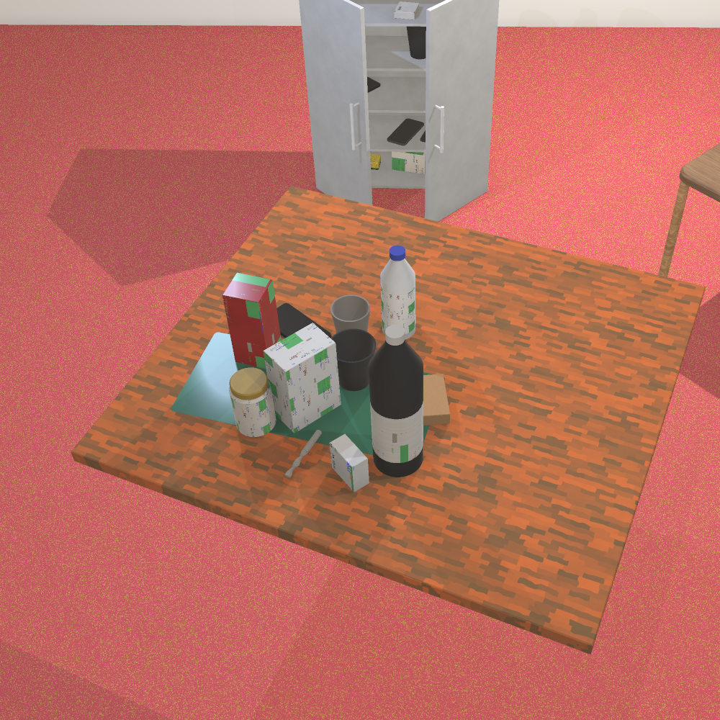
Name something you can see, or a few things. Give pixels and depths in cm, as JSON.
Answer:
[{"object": "bottle", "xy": [398, 292], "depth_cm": 181.7}]

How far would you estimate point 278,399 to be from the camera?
1734 millimetres

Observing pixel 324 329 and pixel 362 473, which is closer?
pixel 362 473

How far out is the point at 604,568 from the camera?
153.5 cm

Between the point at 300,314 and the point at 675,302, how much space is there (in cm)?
75.7

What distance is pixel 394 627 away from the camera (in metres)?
2.280

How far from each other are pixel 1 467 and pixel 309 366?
1370mm

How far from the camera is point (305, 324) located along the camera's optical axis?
1.940 meters

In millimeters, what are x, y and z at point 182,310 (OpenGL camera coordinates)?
(-564, 157, -3075)

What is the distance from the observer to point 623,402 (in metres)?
1.772

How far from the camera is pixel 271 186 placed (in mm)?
3517

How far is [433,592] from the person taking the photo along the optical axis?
5.045 ft

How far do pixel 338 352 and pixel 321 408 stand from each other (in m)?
0.120

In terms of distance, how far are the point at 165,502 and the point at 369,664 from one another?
2.334 feet

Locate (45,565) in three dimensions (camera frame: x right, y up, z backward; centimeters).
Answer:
(-79.2, -51.8, -244.0)

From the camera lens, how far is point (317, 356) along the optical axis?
1.669 metres

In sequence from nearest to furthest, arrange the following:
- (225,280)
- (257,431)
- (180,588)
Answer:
(257,431), (225,280), (180,588)
